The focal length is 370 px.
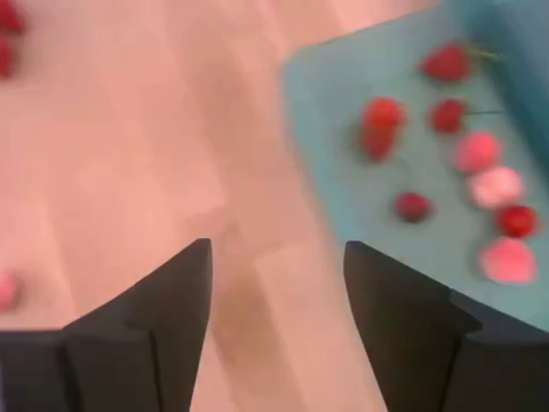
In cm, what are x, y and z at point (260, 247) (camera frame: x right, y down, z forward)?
(-1.2, 3.2, 28.8)

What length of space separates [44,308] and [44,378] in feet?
0.941

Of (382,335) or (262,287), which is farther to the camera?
(262,287)

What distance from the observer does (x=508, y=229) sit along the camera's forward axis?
28.7 cm

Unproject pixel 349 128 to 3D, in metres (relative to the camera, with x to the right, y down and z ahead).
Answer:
(0.060, -0.063, 0.310)

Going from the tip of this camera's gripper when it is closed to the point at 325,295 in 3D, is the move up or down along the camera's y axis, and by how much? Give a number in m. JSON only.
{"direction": "down", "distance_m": 0.049}

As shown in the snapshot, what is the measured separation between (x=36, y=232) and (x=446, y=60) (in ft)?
1.155

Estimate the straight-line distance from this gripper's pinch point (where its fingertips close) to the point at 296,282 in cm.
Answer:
17.9

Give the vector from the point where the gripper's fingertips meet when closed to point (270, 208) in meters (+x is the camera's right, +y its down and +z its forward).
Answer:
(-0.005, -0.016, 0.184)

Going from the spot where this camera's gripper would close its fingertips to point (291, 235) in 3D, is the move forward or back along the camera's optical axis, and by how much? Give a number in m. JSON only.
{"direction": "forward", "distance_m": 0.181}

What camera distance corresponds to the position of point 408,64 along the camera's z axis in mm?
318

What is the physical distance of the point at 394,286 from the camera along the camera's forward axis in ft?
0.266

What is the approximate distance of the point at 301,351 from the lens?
27.4 centimetres

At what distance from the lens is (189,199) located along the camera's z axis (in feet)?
0.958

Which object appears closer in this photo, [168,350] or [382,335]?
[168,350]

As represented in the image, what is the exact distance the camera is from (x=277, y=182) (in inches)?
11.76

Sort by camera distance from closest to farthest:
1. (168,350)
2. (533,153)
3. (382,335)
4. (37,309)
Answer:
(168,350), (382,335), (37,309), (533,153)

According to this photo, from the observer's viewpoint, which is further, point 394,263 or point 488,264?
point 488,264

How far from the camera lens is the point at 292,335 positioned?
276mm

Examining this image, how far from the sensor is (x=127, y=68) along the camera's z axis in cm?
31.1

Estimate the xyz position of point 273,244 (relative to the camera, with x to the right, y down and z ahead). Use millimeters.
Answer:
(-1, 30, 289)

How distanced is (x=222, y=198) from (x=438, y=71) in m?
0.202

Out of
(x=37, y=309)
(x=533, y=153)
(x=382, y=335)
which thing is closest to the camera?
(x=382, y=335)

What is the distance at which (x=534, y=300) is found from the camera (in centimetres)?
28.9

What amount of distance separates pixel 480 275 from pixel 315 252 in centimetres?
12.5

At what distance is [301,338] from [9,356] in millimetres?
260

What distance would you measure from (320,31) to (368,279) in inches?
11.43
